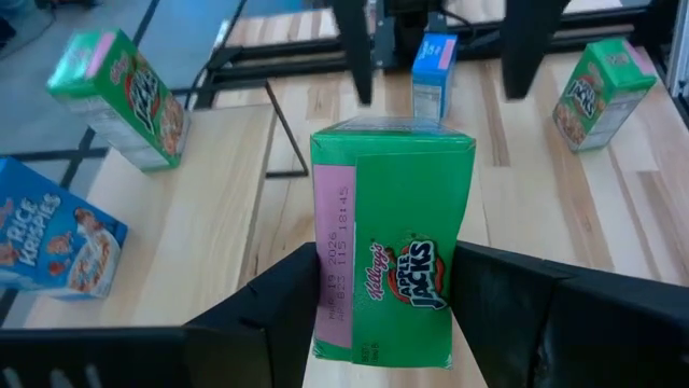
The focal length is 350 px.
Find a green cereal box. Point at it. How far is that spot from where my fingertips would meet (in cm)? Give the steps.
Where the fingertips would meet: at (380, 258), depth ≈ 11.0 cm
Green cereal box: at (393, 243), depth ≈ 9.4 cm
Ahead = object depth − fingertip depth = 9.4 − 11.0 = -1.6 cm
Right of the fingertips ≈ 0.2 cm
Down from the fingertips ≈ -0.7 cm
Total distance = √(ahead² + right² + down²) = √((-1.6)² + 0.2² + (-0.7)²) = 1.8 cm
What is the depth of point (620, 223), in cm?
41.7
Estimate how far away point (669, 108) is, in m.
0.483
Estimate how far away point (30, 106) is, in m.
2.107
